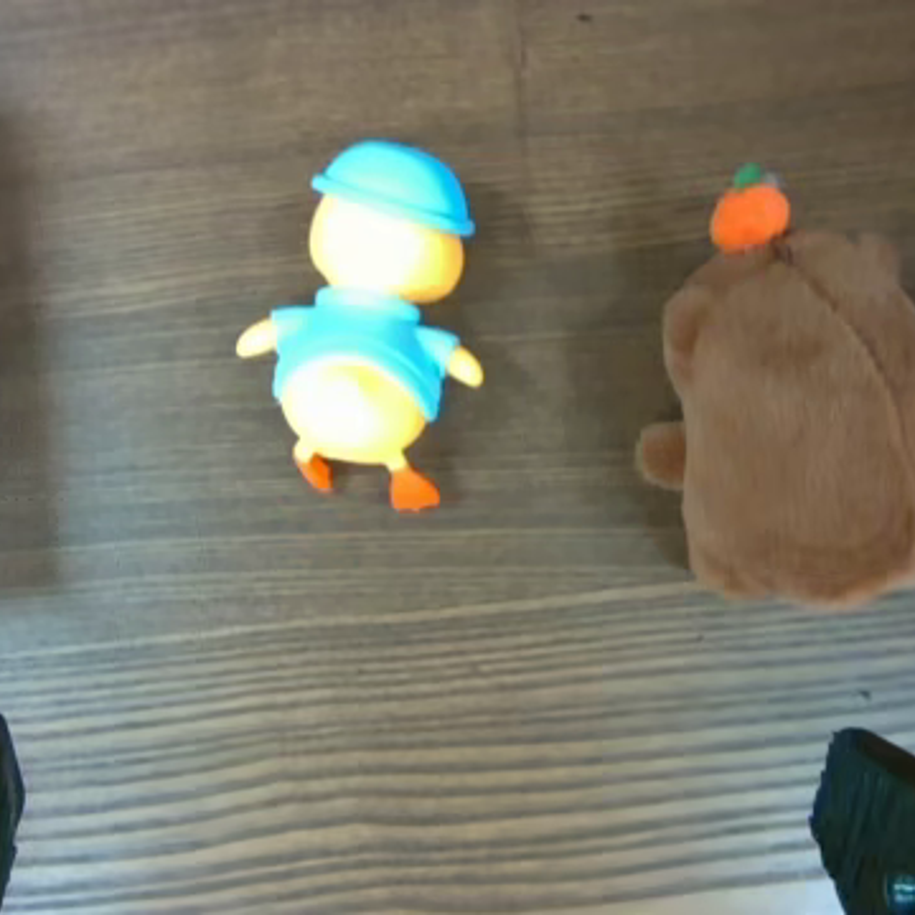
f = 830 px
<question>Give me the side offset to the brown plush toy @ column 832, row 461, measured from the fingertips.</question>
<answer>Just about 10.1 centimeters right.</answer>
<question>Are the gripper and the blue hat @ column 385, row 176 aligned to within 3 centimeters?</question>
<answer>No.</answer>
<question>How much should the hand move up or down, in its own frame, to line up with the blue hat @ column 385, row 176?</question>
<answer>Move 4.4 centimeters up.</answer>
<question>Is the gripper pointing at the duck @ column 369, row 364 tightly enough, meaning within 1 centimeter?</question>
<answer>No.</answer>
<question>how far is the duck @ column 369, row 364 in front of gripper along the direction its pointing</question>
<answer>16.4 centimeters more.</answer>
